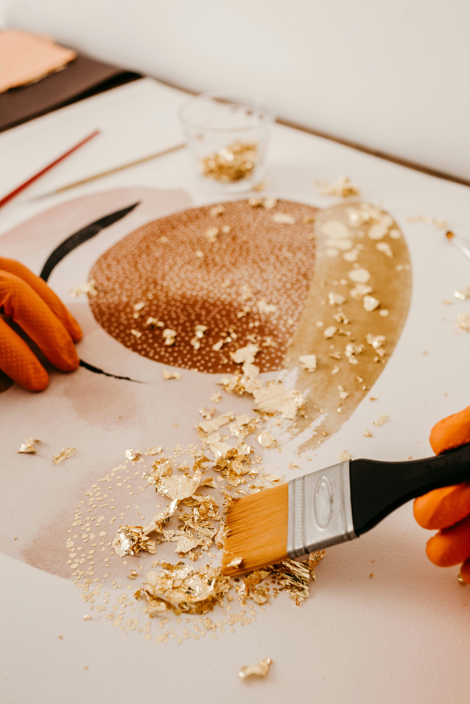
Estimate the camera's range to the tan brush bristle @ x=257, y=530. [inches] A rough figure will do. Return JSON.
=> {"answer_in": 11}
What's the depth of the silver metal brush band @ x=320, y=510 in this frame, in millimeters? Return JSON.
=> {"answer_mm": 270}
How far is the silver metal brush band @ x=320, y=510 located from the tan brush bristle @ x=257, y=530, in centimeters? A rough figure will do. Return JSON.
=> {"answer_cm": 3}
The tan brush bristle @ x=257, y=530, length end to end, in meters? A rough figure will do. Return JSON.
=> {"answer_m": 0.05}
